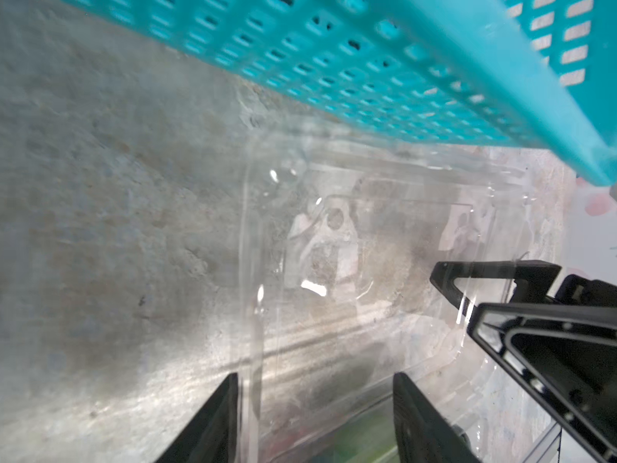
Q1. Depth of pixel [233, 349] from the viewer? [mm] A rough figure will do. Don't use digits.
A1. One hundred thirty millimetres

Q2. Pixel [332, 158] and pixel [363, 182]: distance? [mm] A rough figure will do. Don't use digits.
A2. Twenty-eight millimetres

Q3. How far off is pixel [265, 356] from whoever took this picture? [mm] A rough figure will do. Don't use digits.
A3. One hundred forty millimetres

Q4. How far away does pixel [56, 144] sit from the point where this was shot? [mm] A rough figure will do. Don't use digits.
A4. Ninety-four millimetres

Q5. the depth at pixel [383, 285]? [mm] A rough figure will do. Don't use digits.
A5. One hundred eighty-five millimetres

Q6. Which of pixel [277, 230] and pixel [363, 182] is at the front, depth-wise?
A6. Pixel [277, 230]

